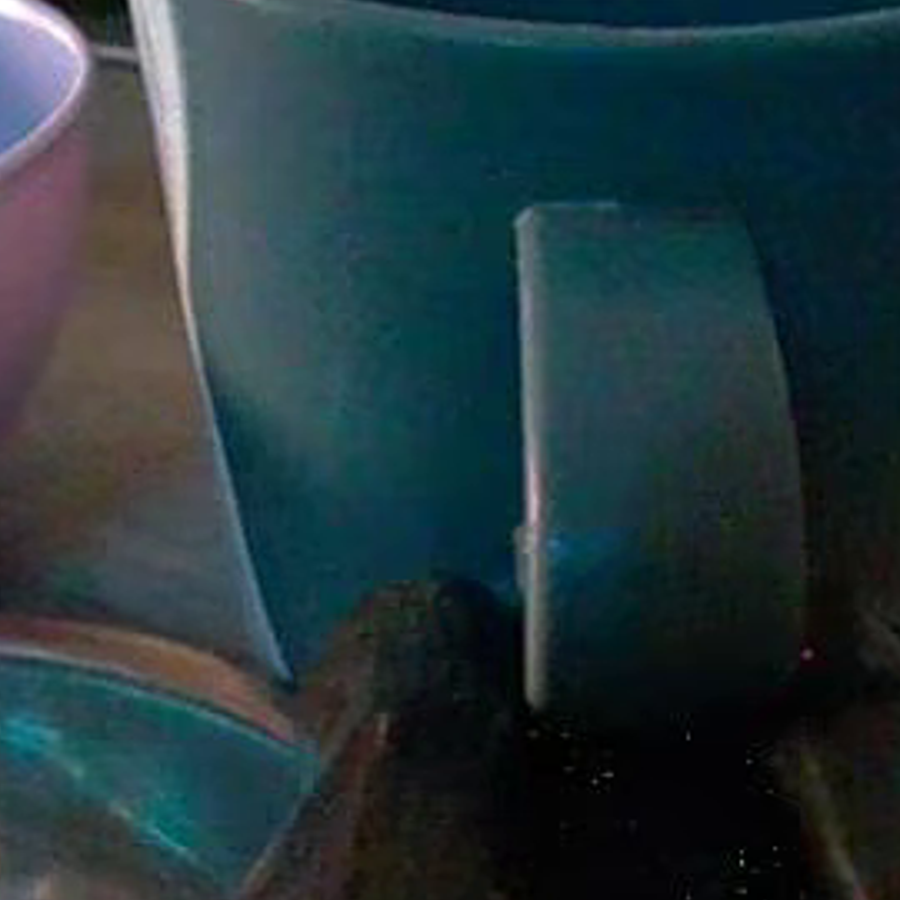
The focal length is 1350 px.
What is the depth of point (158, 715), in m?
0.14
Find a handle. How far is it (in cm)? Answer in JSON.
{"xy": [661, 538], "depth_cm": 6.9}
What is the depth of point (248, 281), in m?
0.10
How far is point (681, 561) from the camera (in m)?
0.07
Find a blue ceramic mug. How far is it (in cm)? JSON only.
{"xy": [595, 138], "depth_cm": 8.5}
